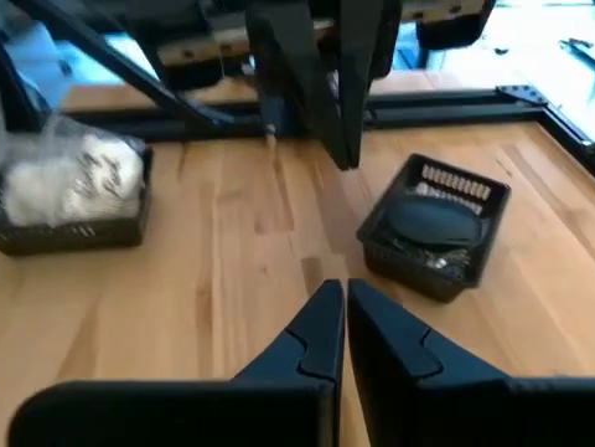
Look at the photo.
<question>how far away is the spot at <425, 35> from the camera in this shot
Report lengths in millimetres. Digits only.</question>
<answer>226</answer>
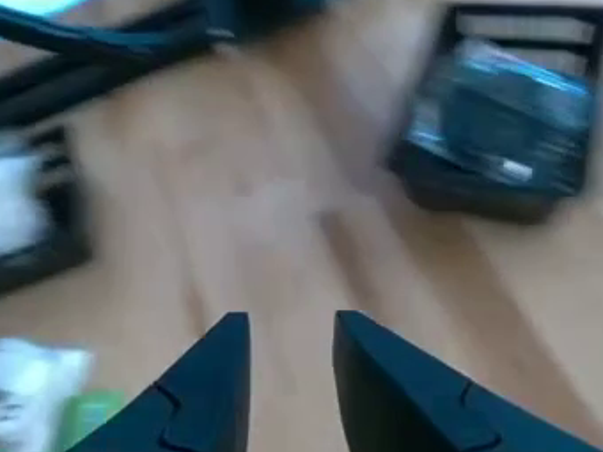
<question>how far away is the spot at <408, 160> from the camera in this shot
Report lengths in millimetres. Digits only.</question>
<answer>354</answer>
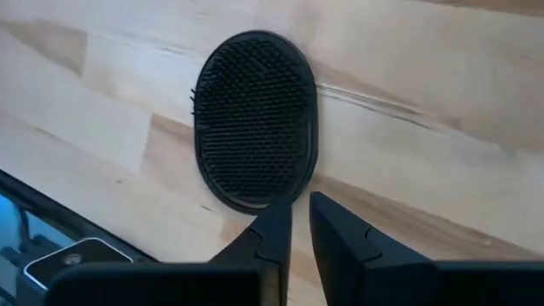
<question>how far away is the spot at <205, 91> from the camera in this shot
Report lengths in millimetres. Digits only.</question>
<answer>167</answer>
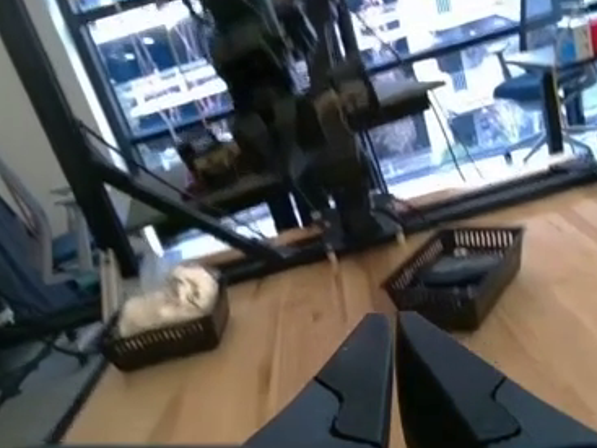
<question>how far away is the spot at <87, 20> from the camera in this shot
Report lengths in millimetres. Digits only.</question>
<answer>3461</answer>
